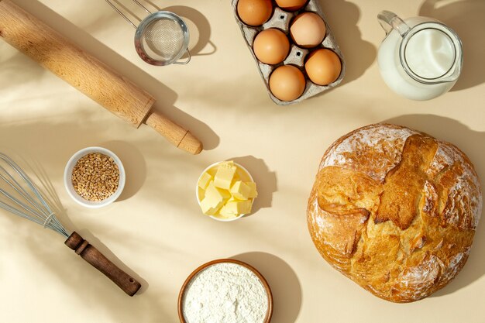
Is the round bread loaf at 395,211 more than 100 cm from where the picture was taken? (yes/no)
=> no
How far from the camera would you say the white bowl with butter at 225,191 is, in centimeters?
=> 89.8 cm
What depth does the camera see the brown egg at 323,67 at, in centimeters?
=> 86.7 cm
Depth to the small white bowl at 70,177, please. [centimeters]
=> 91.4 cm
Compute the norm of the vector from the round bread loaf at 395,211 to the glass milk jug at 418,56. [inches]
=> 7.2 in
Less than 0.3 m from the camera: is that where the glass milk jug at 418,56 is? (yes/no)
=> no
